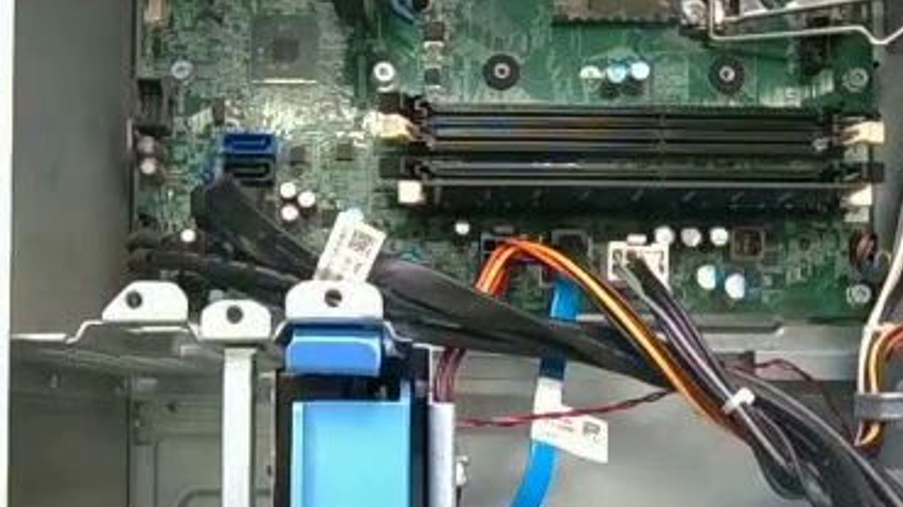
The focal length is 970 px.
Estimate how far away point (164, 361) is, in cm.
25.4
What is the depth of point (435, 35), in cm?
32.2
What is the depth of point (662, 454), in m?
0.339
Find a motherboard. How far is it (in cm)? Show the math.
Position in the image: (423, 15)
Endpoints: (137, 60), (872, 60)
Span in the image = 872 - 137 = 735 px
Real span ≈ 24.5 cm
Distance = focal length · real span / span in the image = 970 · 24.5 / 735 = 32.3 cm
